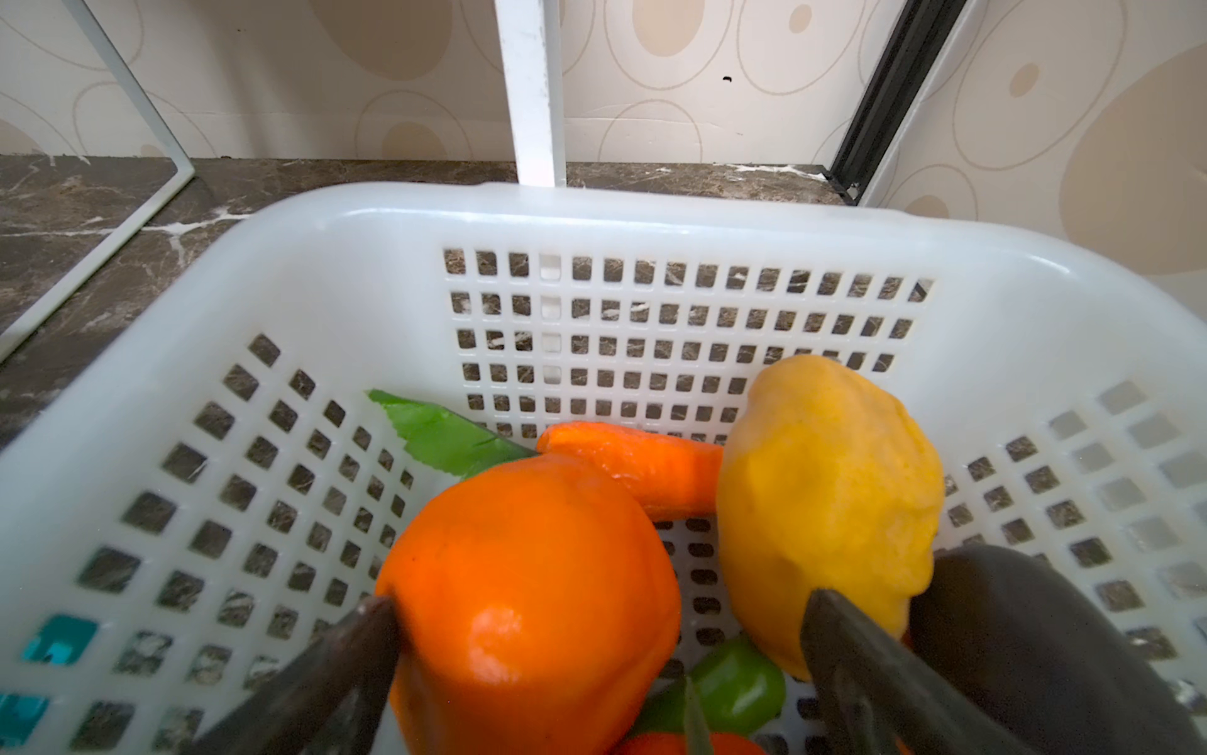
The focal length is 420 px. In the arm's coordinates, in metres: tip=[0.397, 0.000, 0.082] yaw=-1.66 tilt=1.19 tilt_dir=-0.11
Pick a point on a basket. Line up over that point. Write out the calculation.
Basket: pixel (215, 489)
Where the gripper would land: (598, 615)
Gap right in the picture ≈ -0.088 m
Gap up in the picture ≈ 0.021 m
Picture right, in the arm's axes = (cos(yaw), sin(yaw)) = (cos(-1.66), sin(-1.66)) = (-0.089, -0.996)
Picture up, in the arm's axes = (-sin(yaw), cos(yaw)) = (0.996, -0.089)
Move = gap right × picture right + gap up × picture up = -0.088 × (-0.089, -0.996) + 0.021 × (0.996, -0.089) = (0.029, 0.086) m
Target = tip + move = (0.397, 0.000) + (0.029, 0.086) = (0.426, 0.086) m
Distance to move = √(0.029² + 0.086²) = 0.091 m
Already lined up (within 0.02 m)? 0.091 ≥ 0.02, so no
